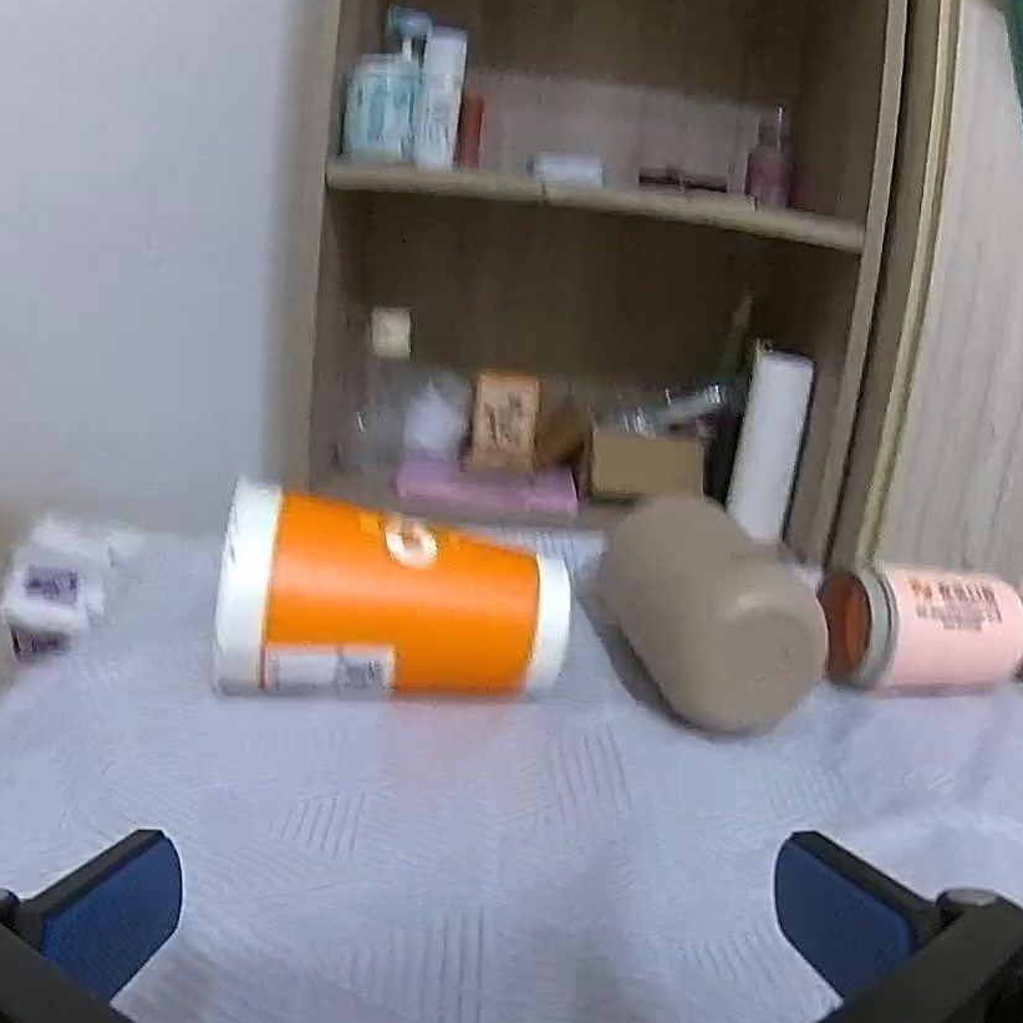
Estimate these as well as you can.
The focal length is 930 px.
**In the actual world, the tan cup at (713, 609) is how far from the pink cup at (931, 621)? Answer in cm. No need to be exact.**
roughly 13 cm

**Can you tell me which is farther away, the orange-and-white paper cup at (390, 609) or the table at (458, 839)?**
the orange-and-white paper cup

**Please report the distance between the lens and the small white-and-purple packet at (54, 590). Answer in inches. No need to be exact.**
roughly 36 in

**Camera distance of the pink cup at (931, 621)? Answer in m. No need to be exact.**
roughly 0.40 m

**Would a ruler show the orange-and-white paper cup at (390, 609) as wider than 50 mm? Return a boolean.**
true

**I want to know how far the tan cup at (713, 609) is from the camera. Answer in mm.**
roughly 356 mm

